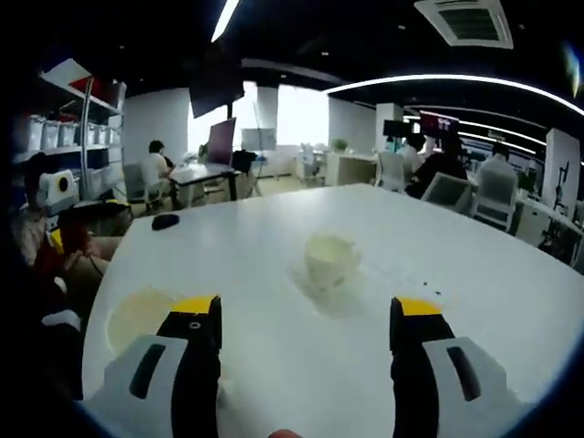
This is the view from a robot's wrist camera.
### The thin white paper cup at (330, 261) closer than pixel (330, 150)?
yes

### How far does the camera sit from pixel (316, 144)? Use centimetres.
~537.1 centimetres

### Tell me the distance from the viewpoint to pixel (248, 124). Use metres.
~4.535 metres

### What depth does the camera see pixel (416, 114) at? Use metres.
~5.914 metres

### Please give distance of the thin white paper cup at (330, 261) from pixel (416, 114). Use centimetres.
~815.1 centimetres

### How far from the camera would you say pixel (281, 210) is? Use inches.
~26.2 inches

